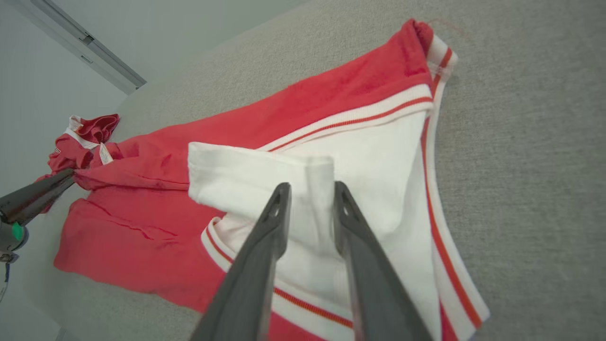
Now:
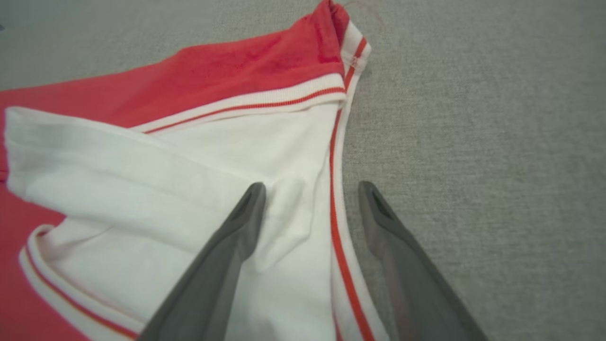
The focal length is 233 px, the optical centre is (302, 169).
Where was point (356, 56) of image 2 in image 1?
[441, 66]
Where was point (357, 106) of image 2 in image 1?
[445, 109]
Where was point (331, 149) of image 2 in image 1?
[423, 151]
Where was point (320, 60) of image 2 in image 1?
[406, 74]
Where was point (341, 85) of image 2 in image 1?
[427, 94]
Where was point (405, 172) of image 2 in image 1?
[500, 166]
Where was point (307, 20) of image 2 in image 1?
[392, 42]
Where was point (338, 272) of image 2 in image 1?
[437, 253]
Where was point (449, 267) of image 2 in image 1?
[550, 253]
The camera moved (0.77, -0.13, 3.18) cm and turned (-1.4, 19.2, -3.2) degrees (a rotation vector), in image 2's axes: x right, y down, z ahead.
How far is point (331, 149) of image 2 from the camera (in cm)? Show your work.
In image 1: (423, 151)
Lens distortion: small
Corrected for the turn = (423, 151) rotated by (1.4, -19.2, 3.2) degrees = (337, 151)
Parallax in x = 337 - 331 = 6 px, too small to triangulate
Depth ≈ 11.0 cm
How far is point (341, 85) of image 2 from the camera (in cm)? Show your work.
In image 1: (427, 94)
Lens distortion: small
Corrected for the turn = (427, 94) rotated by (1.4, -19.2, 3.2) degrees = (343, 101)
Parallax in y = 101 - 85 = 16 px
Pixels from centre = 101 - 169 = -68 px
Depth = (focal length × move down - pixels from centre × move ahead) / parallax = (233 × (-0.13) - (-68) × 3.18) / 16 = (-30.29 - (-216.24)) / 16 = 185.95 / 16 = 11.6 cm
